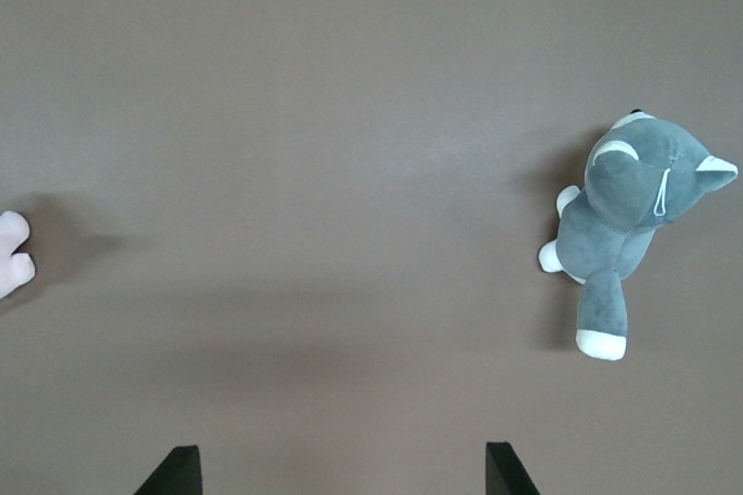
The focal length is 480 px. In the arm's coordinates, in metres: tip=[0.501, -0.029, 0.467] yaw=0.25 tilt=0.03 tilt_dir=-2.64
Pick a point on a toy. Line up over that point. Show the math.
Toy: pixel (648, 170)
Going straight down, the gripper lands at: (374, 275)
Error right in the picture ~ 0.270 m
Error up in the picture ~ 0.119 m
Picture right, in the arm's axes = (cos(yaw), sin(yaw)) = (cos(0.25), sin(0.25)) = (0.969, 0.247)
Picture up, in the arm's axes = (-sin(yaw), cos(yaw)) = (-0.247, 0.969)
Move = error right * picture right + error up * picture up = 0.270 * (0.969, 0.247) + 0.119 * (-0.247, 0.969) = (0.232, 0.182) m
Goal = tip + move = (0.501, -0.029) + (0.232, 0.182) = (0.733, 0.153) m
Distance to move = sqrt(0.232**2 + 0.182**2) = 0.295 m
Lined up already (within 0.02 m)? 0.295 >= 0.02, so no
